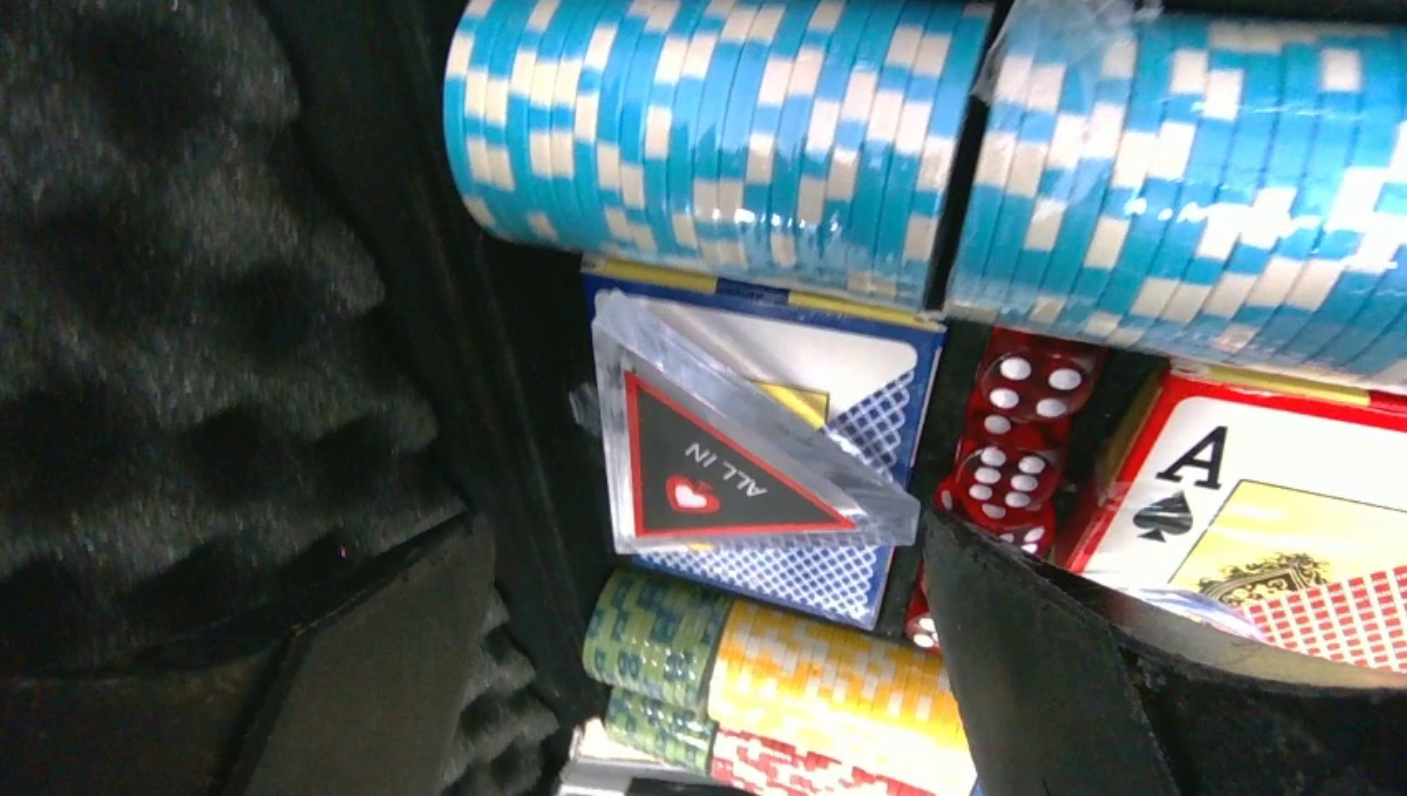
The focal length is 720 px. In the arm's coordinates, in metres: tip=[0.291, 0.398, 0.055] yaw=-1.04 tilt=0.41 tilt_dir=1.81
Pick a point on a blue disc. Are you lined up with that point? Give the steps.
Blue disc: at (1331, 330)
Going straight down, the gripper lands at: (712, 525)
Gap right in the image: about 0.075 m
Gap up in the image: about 0.073 m
Image right, in the arm's axes = (cos(yaw), sin(yaw)) = (cos(-1.04), sin(-1.04)) = (0.506, -0.862)
Image up, in the arm's axes = (-sin(yaw), cos(yaw)) = (0.862, 0.506)
Move = gap right * image right + gap up * image up = 0.075 * (0.506, -0.862) + 0.073 * (0.862, 0.506) = (0.101, -0.028) m
Goal = tip + move = (0.291, 0.398) + (0.101, -0.028) = (0.392, 0.370) m
Distance to move = sqrt(0.101^2 + (-0.028)^2) = 0.105 m
Lined up (within 0.02 m)? 0.105 >= 0.02, so no
